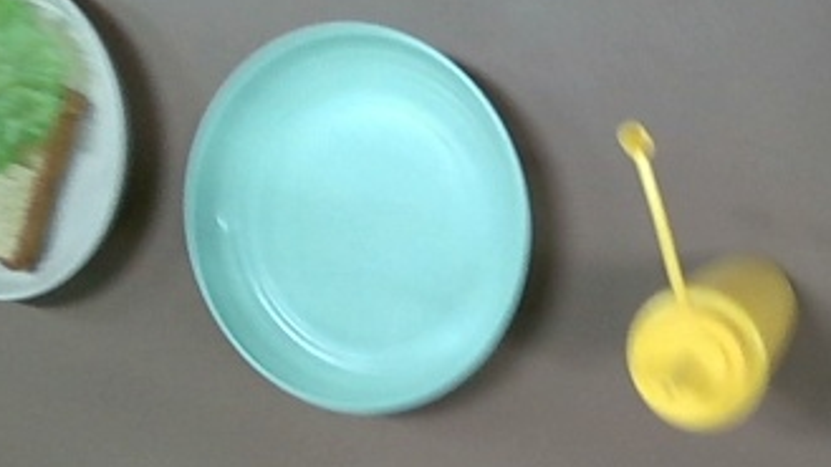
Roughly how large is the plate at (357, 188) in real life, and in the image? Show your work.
True size: about 19.9 cm
Edges: (357, 23), (357, 412)
Apparent size = 412 - 23 = 389 px
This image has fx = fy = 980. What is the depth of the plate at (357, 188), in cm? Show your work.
Distance from the camera = focal length * true size / apparent size = 980 * 19.9 / 389 = 50.1 cm
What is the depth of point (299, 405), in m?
0.55
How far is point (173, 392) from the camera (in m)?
0.58
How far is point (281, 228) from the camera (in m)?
0.54
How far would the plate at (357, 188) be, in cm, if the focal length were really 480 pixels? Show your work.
Distance from the camera = focal length * true size / apparent size = 480 * 19.9 / 389 = 24.6 cm
